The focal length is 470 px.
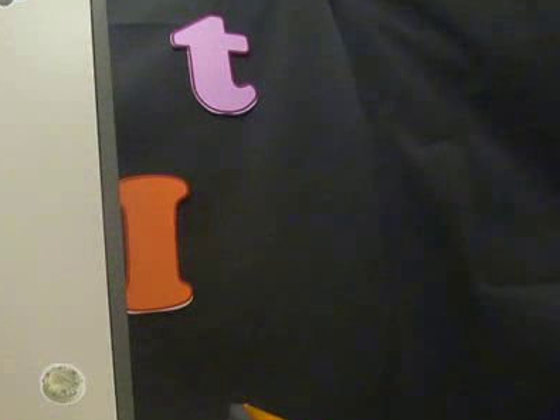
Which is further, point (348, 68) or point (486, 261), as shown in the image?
point (348, 68)

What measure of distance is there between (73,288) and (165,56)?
0.820 metres

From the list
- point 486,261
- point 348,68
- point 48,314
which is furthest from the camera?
point 348,68

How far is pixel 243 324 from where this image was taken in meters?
1.042

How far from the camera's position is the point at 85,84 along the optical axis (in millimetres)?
399

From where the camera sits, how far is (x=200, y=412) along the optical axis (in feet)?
3.267

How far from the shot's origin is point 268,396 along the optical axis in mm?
1056

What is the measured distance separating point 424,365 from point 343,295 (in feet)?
0.977

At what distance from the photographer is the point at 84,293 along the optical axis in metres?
0.382

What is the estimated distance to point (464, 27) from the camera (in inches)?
37.61

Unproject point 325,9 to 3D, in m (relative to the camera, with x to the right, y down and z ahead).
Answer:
(0.180, -0.644, 1.208)

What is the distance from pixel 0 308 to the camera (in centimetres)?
34.6

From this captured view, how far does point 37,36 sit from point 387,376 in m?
1.152

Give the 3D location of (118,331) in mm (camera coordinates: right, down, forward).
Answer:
(-147, 131, 393)

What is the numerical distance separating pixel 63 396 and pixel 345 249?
2.838ft

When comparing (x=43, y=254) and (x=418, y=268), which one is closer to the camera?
(x=43, y=254)

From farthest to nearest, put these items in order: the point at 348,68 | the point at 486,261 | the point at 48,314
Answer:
the point at 348,68, the point at 486,261, the point at 48,314

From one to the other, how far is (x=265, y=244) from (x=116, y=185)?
689mm

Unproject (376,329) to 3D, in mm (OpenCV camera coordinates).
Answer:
(275, 344, 1161)

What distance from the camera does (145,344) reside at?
958 mm

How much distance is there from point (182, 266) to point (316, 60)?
0.703 meters

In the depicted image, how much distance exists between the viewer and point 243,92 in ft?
3.539

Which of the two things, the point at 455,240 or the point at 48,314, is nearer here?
the point at 48,314
